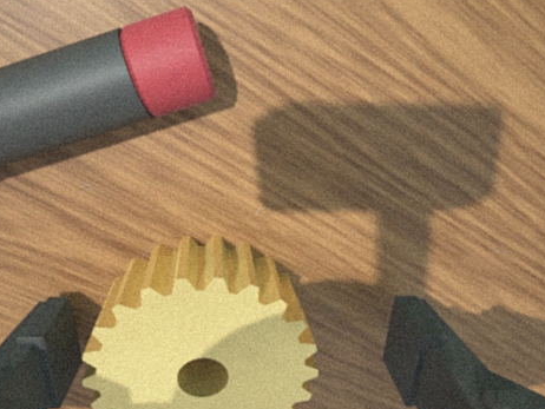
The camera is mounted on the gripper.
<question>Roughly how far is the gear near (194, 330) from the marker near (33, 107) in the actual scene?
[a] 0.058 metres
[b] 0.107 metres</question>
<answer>a</answer>
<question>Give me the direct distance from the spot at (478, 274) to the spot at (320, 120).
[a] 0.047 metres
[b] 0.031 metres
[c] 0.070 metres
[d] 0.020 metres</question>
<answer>c</answer>
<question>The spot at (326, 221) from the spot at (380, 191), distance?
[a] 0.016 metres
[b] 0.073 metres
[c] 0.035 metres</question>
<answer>a</answer>
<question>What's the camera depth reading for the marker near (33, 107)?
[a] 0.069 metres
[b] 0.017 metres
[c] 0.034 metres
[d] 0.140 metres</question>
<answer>a</answer>
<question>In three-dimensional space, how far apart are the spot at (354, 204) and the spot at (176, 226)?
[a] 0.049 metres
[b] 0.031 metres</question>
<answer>a</answer>
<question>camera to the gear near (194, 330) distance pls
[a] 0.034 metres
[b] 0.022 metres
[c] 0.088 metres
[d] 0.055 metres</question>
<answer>c</answer>
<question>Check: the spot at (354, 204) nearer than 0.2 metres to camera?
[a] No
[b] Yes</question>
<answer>b</answer>
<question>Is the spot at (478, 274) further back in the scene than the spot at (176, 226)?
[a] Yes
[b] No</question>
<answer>a</answer>
